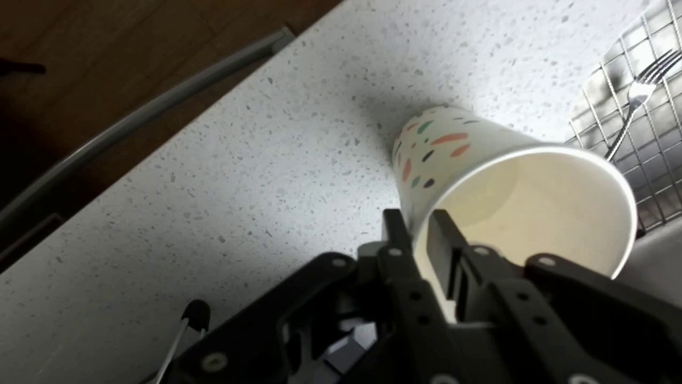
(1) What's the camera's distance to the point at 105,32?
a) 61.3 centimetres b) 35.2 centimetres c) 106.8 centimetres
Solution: c
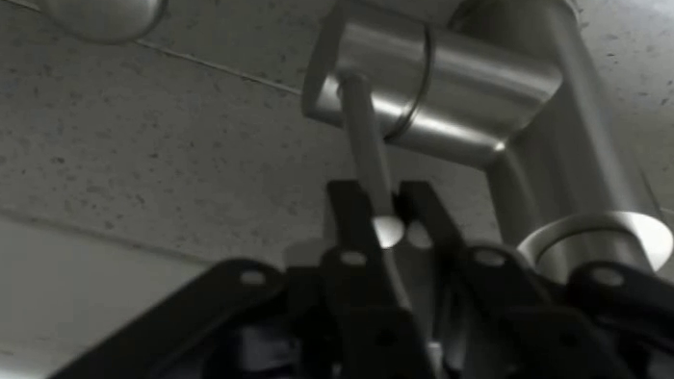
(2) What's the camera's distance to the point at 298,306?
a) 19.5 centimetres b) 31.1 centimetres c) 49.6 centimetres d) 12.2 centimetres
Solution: d
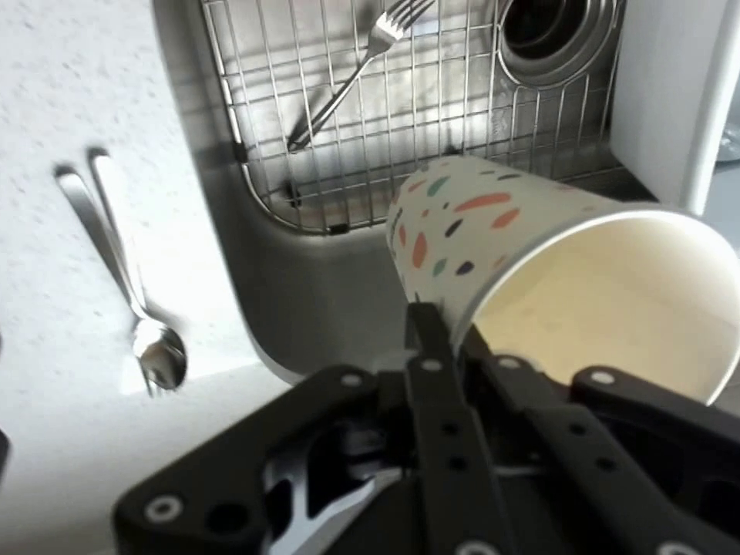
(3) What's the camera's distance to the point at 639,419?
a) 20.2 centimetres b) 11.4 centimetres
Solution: b
